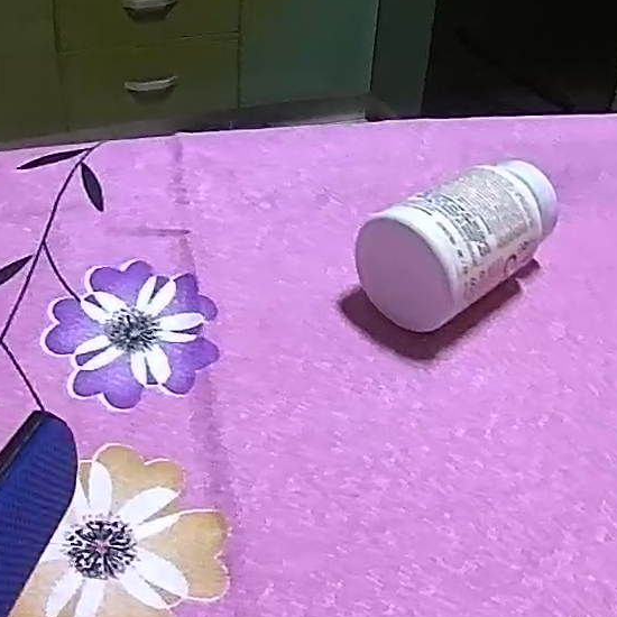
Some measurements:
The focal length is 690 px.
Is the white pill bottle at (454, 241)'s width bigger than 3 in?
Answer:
no
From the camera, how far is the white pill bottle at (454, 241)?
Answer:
9.6 in
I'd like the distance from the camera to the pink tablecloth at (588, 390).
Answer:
9.5 in
